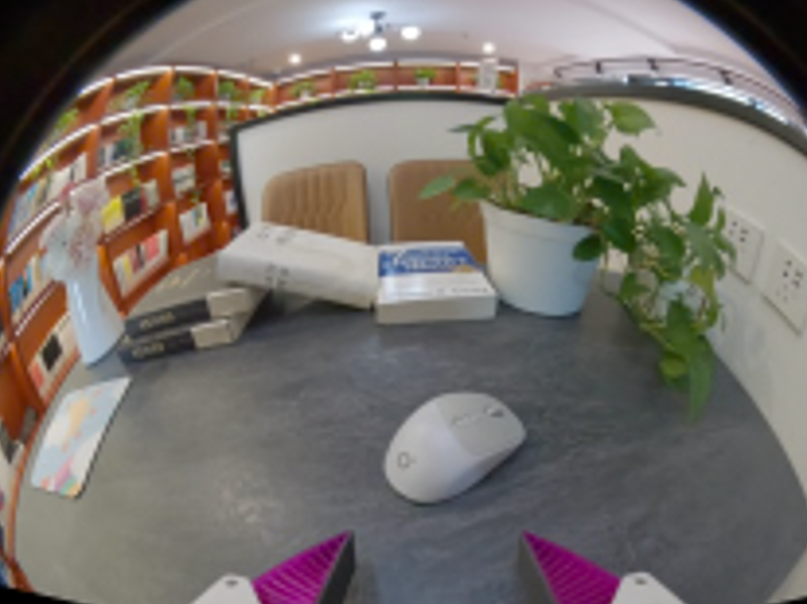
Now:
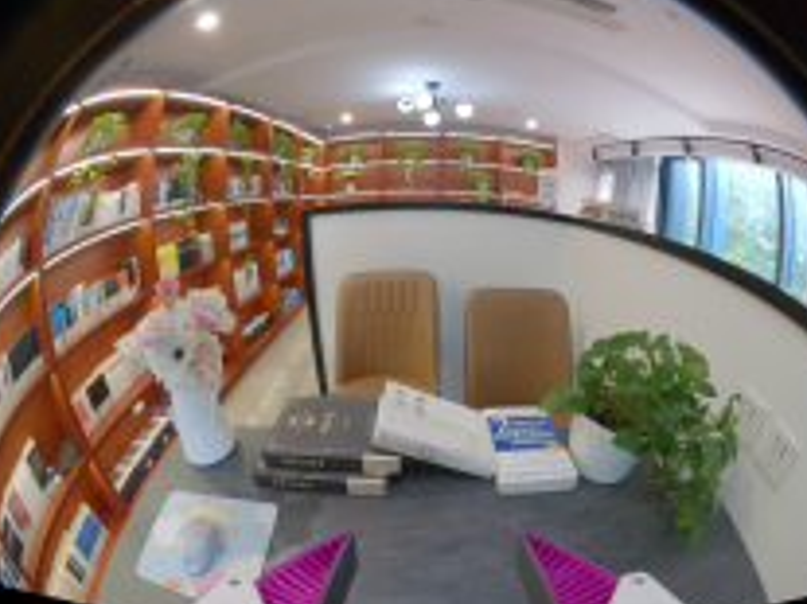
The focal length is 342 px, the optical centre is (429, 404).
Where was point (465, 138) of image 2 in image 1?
[420, 65]
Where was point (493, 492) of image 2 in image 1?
[371, 323]
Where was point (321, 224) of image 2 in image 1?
[248, 136]
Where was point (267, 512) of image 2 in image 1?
[121, 385]
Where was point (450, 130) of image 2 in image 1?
[402, 58]
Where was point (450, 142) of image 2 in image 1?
[404, 70]
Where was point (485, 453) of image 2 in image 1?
[361, 275]
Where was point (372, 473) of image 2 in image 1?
[218, 315]
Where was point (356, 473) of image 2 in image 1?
[204, 320]
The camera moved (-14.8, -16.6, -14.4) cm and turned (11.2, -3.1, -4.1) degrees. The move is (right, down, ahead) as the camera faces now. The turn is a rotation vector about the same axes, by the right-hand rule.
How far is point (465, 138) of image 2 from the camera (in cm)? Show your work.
Same point in image 1: (420, 65)
Lens distortion: too large to triangulate
Depth by eye ≈ 342.8 cm
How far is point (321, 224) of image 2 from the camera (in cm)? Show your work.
Same point in image 1: (248, 136)
Lens distortion: too large to triangulate
Depth by eye ≈ 126.1 cm
